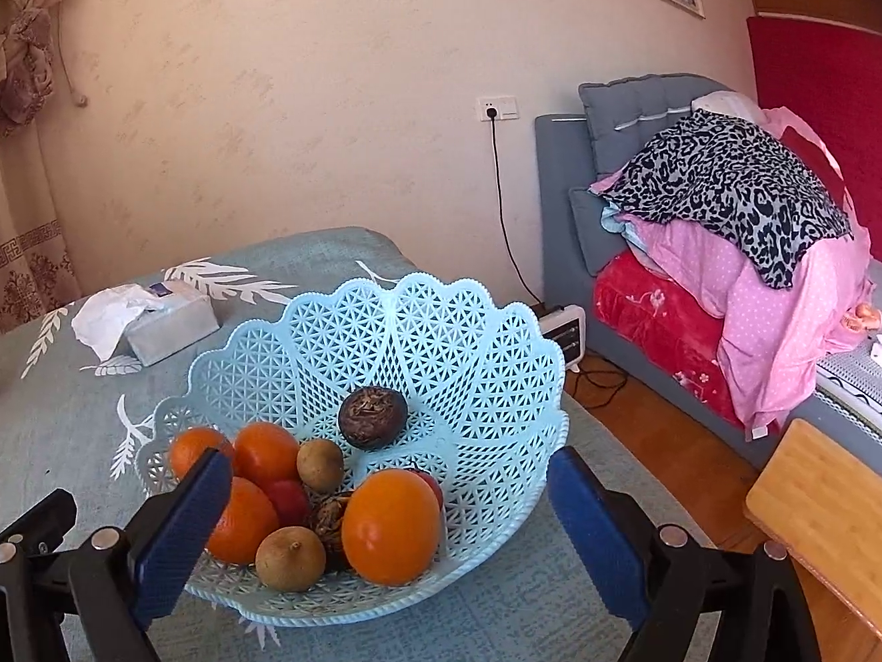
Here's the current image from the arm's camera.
If the dark brown fruit @ <373, 415> and the small tan fruit @ <291, 560> were both measured, the longer would be the dark brown fruit.
In image terms, the vertical direction the light blue lattice basket @ <481, 379> must move to reach the small tan fruit @ <291, 560> is down.
To reach the light blue lattice basket @ <481, 379>, the small red fruit @ <288, 496> would have to move horizontally in the image, toward the right.
The light blue lattice basket @ <481, 379> is offset from the dark brown fruit @ <373, 415>, in the camera's directions, by 2.4 inches right, 0.7 inches up and 0.3 inches forward.
Looking at the image, the light blue lattice basket @ <481, 379> is positioned relative to the small red fruit @ <288, 496> in this vertical direction: up.
Since the small tan fruit @ <291, 560> won't move, the light blue lattice basket @ <481, 379> must go to the left in the image to meet it.
Pushing the dark brown fruit @ <373, 415> to the small tan fruit @ <291, 560> moves it, in depth from the camera, closer
